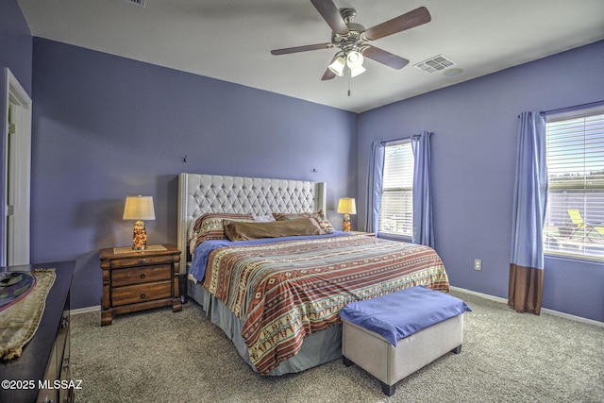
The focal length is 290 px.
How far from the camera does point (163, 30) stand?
9.48ft

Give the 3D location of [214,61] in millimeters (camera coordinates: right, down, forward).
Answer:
(-1062, -1700, 3533)

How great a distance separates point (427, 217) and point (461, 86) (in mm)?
1915

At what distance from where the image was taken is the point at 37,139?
9.78 feet

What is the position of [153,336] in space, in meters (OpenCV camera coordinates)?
(-1.35, 1.22, 2.63)

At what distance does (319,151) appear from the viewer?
513 cm

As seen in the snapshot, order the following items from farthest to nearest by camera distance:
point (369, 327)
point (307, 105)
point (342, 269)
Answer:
point (307, 105) > point (342, 269) > point (369, 327)

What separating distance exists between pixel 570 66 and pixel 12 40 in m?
5.29

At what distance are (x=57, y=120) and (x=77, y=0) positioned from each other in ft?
4.15

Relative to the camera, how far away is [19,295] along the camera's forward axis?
1.11 m

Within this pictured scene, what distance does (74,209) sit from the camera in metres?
3.15

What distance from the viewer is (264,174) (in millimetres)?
4496

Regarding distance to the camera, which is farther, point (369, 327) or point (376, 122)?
point (376, 122)

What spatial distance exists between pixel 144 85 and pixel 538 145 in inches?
185

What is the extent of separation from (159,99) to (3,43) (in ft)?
5.23

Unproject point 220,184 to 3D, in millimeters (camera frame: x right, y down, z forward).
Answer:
(-1105, -230, 3930)

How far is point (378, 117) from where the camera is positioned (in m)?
5.25

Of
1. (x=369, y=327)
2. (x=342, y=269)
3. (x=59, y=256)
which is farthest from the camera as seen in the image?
(x=59, y=256)

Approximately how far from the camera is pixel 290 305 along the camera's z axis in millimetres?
1938

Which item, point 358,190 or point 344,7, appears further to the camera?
point 358,190

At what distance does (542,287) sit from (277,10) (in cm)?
397

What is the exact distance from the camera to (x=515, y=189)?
11.3ft
